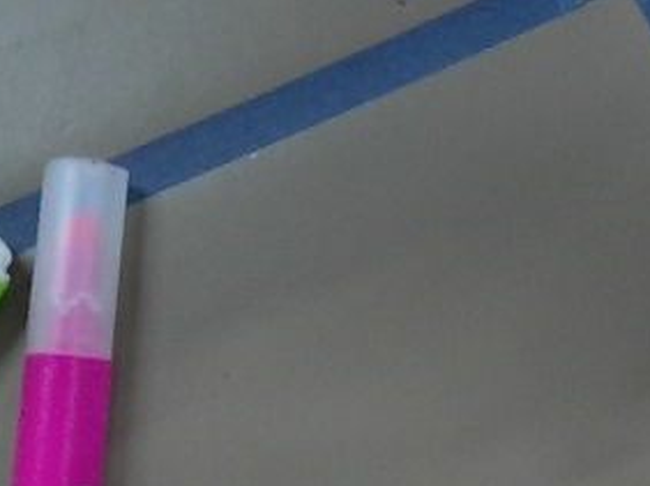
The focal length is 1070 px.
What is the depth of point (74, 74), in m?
0.209
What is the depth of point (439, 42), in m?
0.206
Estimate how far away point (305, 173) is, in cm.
20.2
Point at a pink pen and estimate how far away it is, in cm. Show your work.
Location: (81, 206)
Edge pixels: (21, 396), (108, 403)
Apparent size = √((108 - 21)² + (403 - 396)²) = 87 px
Physical size ≈ 1.5 cm
Depth = focal length · physical size / apparent size = 1070 · 1.5 / 87 = 18.4 cm
